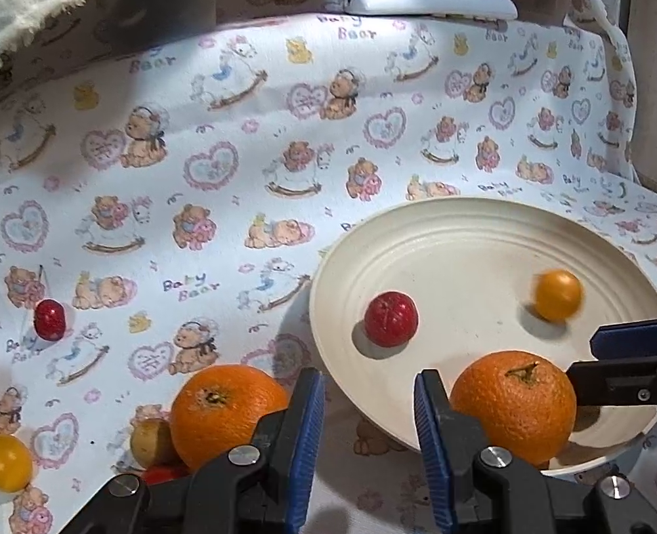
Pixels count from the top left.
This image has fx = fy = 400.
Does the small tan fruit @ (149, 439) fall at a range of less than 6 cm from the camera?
No

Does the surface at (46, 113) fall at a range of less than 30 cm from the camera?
Yes

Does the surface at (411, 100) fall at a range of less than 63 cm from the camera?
Yes

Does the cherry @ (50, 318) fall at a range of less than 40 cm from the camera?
Yes

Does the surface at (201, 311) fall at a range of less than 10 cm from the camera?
No

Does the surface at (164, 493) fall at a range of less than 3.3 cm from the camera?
No

